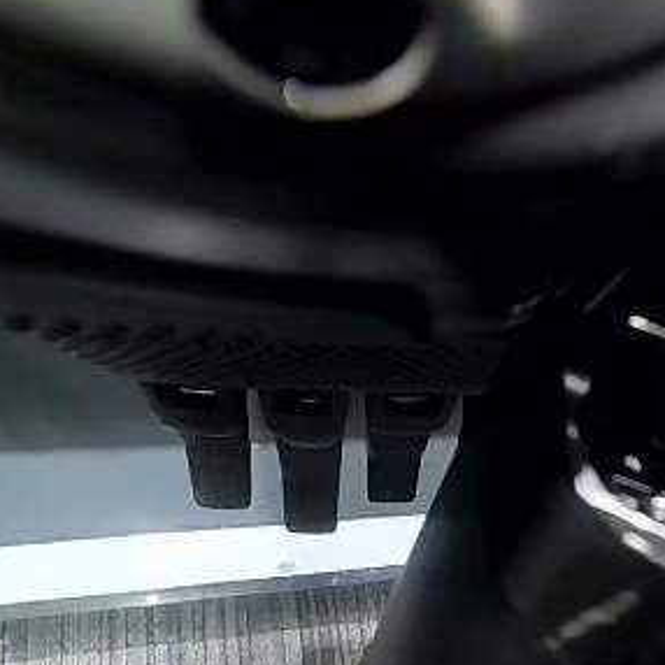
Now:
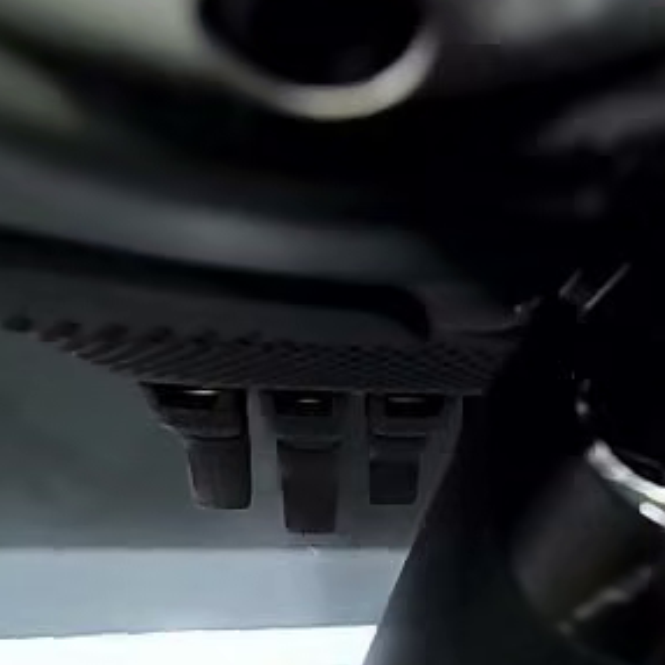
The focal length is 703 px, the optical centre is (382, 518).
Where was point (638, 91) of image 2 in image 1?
on the gripper
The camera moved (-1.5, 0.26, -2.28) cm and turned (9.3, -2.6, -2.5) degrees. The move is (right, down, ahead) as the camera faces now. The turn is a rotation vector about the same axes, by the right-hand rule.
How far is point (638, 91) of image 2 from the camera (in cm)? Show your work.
In image 1: it moves with the camera, so can't triangulate
Estimated depth: about 4.7 cm
